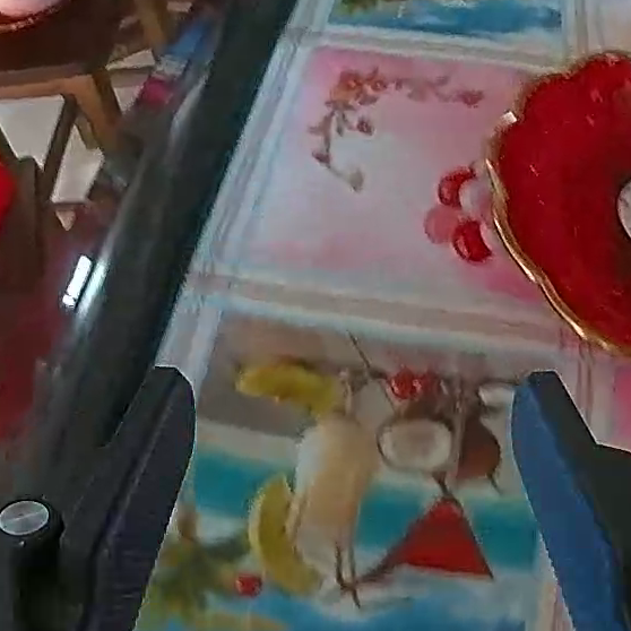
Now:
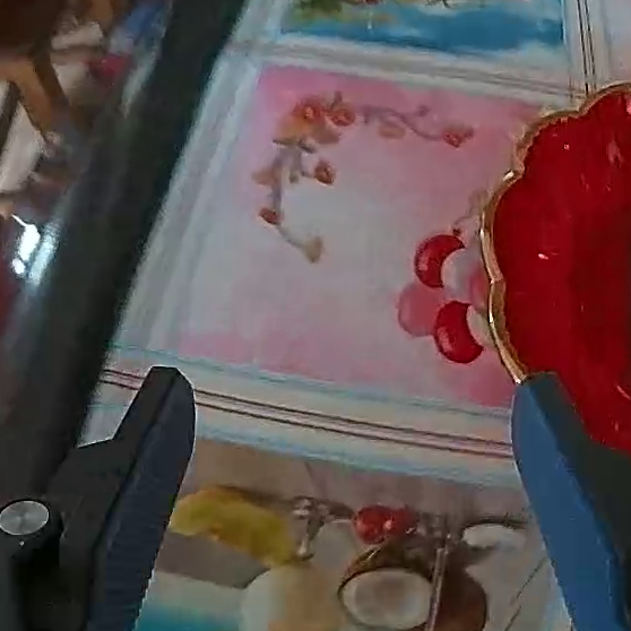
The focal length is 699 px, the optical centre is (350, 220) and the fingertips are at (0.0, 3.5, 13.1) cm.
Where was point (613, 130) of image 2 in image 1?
[597, 88]
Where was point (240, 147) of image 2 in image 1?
[296, 108]
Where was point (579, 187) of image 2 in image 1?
[570, 132]
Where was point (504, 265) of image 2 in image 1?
[510, 191]
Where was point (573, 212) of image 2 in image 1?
[566, 151]
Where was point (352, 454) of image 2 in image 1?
[387, 332]
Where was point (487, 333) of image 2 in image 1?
[497, 241]
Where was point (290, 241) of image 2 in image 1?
[337, 175]
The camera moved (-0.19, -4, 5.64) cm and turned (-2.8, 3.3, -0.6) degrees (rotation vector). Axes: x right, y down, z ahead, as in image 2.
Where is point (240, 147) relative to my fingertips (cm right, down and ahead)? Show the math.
Same point in image 1: (296, 108)
Lens distortion: small
Without the rotation = (296, 108) rotated by (2.8, -3.3, 0.6) degrees = (256, 71)
Shift in y = 71 − 147 = -76 px
Pixels from centre = 71 − 220 = -149 px
Depth = (focal length × move down − pixels from centre × move ahead) / shift = (699 × (-4) − (-149) × 5.64) / (-76) = (-2796 − (-840.36)) / (-76) = -1955.64 / (-76) = 25.7 cm
Right of the camera = (x − centre x) × depth / focal length = (240 − 350) × 25.7 / 699 = -4.0 cm
Down from the camera = (y − centre y) × depth / focal length = (147 − 220) × 25.7 / 699 = -2.7 cm
From the fingertips = (right, down, depth) − fingertips = (-4.0, -2.7, 25.7) − (0.0, 3.5, 13.1) = (-4.0, -6.2, 12.6) cm
Between the fingers? no
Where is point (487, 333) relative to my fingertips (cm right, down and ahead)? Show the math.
Same point in image 1: (497, 241)
Lens distortion: small
Without the rotation = (497, 241) rotated by (2.8, -3.3, 0.6) degrees = (455, 208)
Shift in y = 208 − 333 = -125 px
Pixels from centre = 208 − 220 = -12 px
Depth = (focal length × move down − pixels from centre × move ahead) / shift = (699 × (-4) − (-12) × 5.64) / (-125) = (-2796 − (-67.68)) / (-125) = -2728.32 / (-125) = 21.8 cm
Right of the camera = (x − centre x) × depth / focal length = (487 − 350) × 21.8 / 699 = 4.3 cm
Down from the camera = (y − centre y) × depth / focal length = (333 − 220) × 21.8 / 699 = 3.5 cm
From the fingertips = (right, down, depth) − fingertips = (4.3, 3.5, 21.8) − (0.0, 3.5, 13.1) = (4.3, 0.0, 8.7) cm
Between the fingers? no
